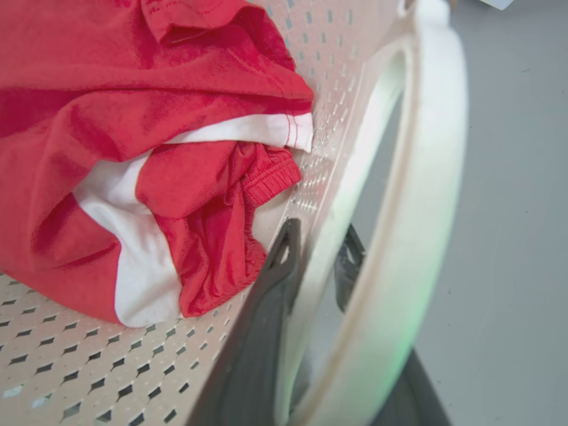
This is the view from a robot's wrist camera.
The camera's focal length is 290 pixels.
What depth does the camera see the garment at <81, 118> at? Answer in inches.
approximately 6.2 inches
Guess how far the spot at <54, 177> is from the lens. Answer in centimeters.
approximately 15.3 centimeters
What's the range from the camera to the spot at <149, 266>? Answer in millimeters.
approximately 180 millimeters
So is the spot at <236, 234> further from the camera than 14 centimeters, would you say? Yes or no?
yes
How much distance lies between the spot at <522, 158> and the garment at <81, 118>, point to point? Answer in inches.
approximately 13.8 inches
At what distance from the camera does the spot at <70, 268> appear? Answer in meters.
approximately 0.176 meters
